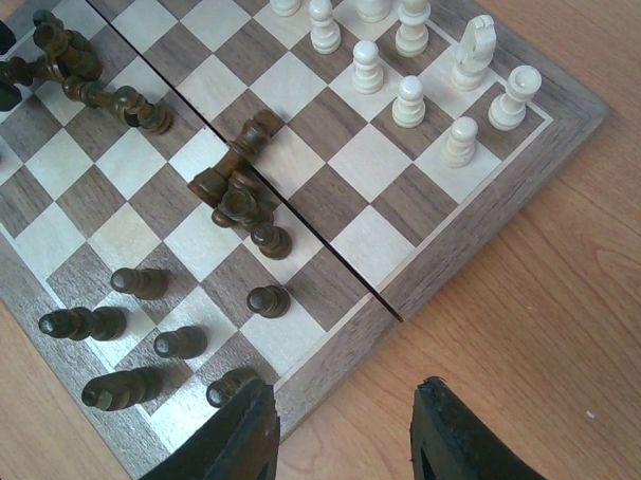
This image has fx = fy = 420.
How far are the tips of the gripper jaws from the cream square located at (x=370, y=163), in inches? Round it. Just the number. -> 5
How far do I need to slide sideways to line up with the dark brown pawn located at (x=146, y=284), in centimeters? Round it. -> 9 to the left
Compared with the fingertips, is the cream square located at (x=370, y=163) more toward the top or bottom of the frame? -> top
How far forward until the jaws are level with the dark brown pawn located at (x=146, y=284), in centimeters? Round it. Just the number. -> 9
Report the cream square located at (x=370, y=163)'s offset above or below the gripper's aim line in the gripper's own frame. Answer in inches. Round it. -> 1 up
